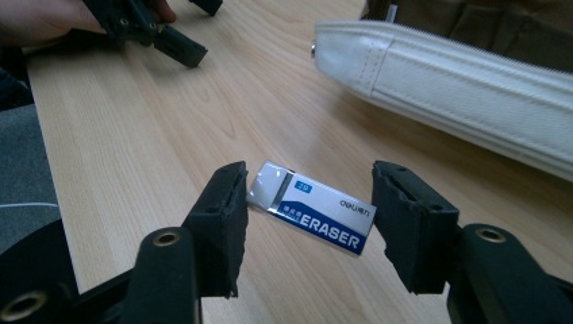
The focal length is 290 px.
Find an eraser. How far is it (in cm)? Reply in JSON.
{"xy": [325, 212], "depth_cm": 9.7}
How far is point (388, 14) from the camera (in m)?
0.222
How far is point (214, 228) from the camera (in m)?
0.071
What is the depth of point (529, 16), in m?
0.177
